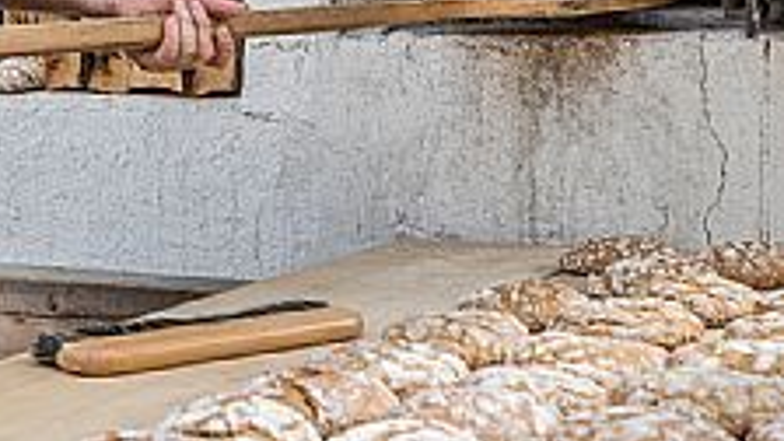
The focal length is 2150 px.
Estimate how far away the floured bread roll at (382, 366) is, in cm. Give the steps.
Opposite edges: (309, 362), (465, 362)
Real size ≈ 17.5 cm
Size in pixels = 465 - 309 = 156 px
Depth = focal length · real size / size in pixels = 2150 · 17.5 / 156 = 241.2 cm
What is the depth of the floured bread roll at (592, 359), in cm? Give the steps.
Opposite edges: (518, 351), (664, 365)
Real size ≈ 16.8 cm
Size in pixels = √((664 - 518)² + (365 - 351)²) = 147 px
Depth = focal length · real size / size in pixels = 2150 · 16.8 / 147 = 245.7 cm
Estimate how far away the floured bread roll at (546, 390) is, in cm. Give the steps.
Opposite edges: (473, 372), (608, 401)
Real size ≈ 14.7 cm
Size in pixels = √((608 - 473)² + (401 - 372)²) = 138 px
Depth = focal length · real size / size in pixels = 2150 · 14.7 / 138 = 229.0 cm
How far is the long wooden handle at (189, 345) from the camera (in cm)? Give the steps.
Opposite edges: (53, 362), (363, 322)
Real size ≈ 39.4 cm
Size in pixels = √((363 - 53)² + (362 - 322)²) = 313 px
Depth = focal length · real size / size in pixels = 2150 · 39.4 / 313 = 270.6 cm
